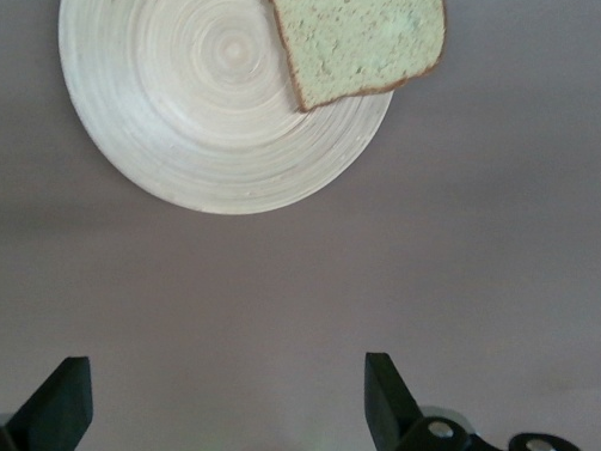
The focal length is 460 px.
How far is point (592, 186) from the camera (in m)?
0.557
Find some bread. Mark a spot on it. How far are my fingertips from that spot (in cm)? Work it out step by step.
Where the fingertips would meet: pixel (230, 363), depth ≈ 16.4 cm
Bread: pixel (363, 28), depth ≈ 41.1 cm
Ahead = object depth − fingertip depth = 41.1 − 16.4 = 24.7 cm
Right of the fingertips ≈ 10.3 cm
Down from the fingertips ≈ -20.5 cm
Total distance = √(ahead² + right² + down²) = √(24.7² + 10.3² + (-20.5)²) = 33.7 cm
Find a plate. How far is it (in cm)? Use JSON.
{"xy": [175, 66], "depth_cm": 43.4}
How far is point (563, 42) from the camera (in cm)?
49.1
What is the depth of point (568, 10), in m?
0.480
